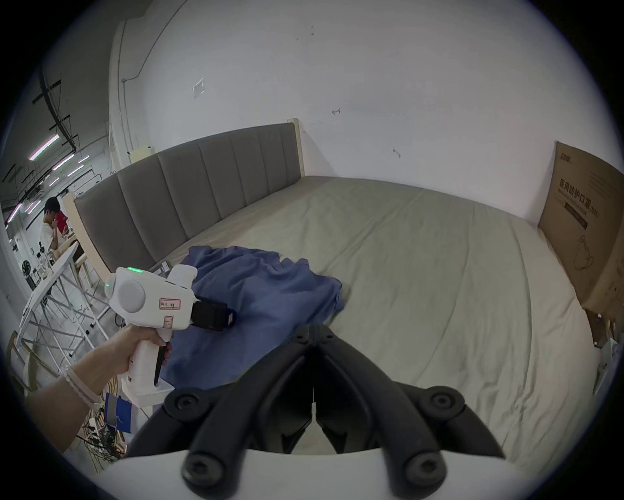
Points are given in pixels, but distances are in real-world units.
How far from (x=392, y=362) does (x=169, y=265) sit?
2.111 feet

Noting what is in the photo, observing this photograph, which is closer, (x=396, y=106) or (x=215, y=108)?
(x=396, y=106)

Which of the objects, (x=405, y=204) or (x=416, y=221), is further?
(x=405, y=204)

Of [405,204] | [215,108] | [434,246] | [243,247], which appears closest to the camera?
[434,246]

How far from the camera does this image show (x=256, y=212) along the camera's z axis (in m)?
0.71

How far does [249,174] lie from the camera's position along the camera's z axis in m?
0.78

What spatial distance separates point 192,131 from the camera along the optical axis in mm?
1464

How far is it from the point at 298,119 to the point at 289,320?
3.699 feet

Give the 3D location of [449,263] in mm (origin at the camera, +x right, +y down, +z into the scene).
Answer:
(338, 32, 371)

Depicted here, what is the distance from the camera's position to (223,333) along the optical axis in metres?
0.29

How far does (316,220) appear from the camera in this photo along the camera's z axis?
1.970 ft

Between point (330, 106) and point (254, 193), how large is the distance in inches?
25.22

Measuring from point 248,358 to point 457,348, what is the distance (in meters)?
0.34

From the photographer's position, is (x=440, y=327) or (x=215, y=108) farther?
(x=215, y=108)

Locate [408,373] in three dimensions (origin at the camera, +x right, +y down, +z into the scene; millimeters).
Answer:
(141, 179, 206)

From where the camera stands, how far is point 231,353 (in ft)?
0.84

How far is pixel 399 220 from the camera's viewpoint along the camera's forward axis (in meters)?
0.55

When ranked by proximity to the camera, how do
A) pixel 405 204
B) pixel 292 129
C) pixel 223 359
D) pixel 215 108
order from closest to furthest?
1. pixel 223 359
2. pixel 405 204
3. pixel 292 129
4. pixel 215 108

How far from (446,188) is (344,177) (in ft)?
1.90

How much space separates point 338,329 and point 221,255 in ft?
1.19

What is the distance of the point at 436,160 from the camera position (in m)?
0.70

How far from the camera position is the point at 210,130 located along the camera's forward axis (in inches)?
52.43

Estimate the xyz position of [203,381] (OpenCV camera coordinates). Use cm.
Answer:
(-17.1, 20.8, 21.1)
